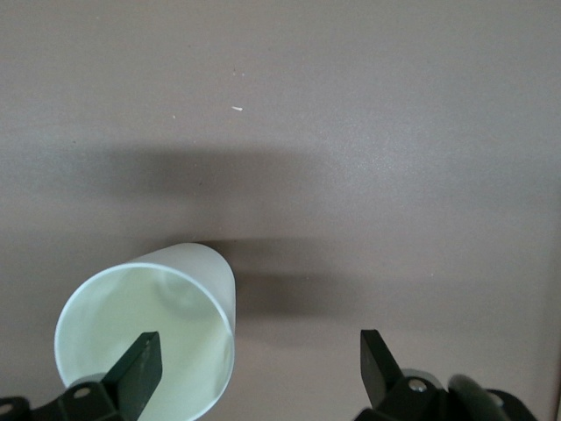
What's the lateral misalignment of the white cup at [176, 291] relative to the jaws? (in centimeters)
6 centimeters to the left, approximately.
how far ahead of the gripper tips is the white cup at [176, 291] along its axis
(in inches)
The white cup at [176, 291]: 2 inches.
